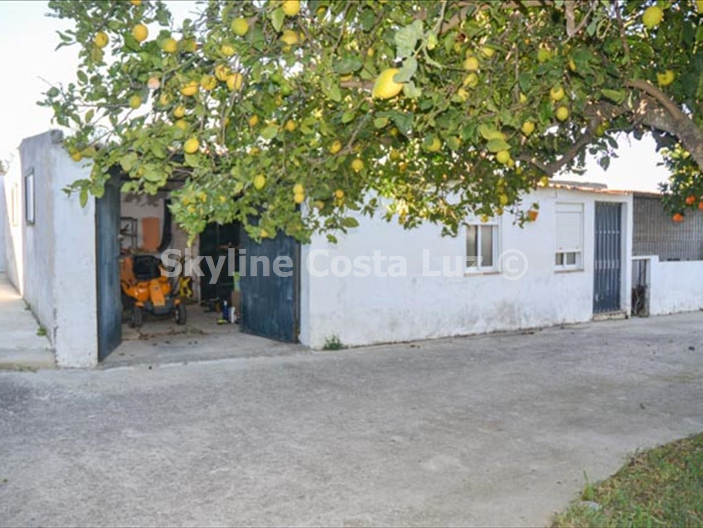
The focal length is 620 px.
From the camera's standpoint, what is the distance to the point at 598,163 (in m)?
4.74

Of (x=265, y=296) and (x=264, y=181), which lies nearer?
(x=264, y=181)

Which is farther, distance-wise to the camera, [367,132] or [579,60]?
[367,132]

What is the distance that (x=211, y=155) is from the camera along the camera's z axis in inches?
113

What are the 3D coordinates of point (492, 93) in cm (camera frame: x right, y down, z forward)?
(69, -83, 301)

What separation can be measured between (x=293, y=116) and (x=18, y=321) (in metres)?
8.72

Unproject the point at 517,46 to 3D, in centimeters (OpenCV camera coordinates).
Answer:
(87, -114, 324)

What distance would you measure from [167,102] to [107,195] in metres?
6.88

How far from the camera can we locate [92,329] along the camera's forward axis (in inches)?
323

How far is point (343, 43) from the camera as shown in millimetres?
2773

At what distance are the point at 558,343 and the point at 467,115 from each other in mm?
8782

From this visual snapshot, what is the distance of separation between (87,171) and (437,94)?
21.4 feet

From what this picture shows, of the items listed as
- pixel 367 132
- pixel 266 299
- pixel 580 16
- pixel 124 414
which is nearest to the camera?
pixel 580 16

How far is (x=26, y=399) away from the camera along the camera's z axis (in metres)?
6.52

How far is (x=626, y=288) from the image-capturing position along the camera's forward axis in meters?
14.6

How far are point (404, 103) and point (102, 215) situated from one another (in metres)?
6.05

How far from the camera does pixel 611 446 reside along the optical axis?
17.6 feet

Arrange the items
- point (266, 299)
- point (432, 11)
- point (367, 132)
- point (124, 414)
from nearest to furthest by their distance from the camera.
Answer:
point (432, 11), point (367, 132), point (124, 414), point (266, 299)

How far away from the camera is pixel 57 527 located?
12.3 feet

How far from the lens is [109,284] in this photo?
887 centimetres

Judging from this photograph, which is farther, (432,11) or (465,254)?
(465,254)

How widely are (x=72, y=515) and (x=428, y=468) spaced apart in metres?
2.52

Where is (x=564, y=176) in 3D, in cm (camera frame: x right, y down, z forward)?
(218, -90, 636)
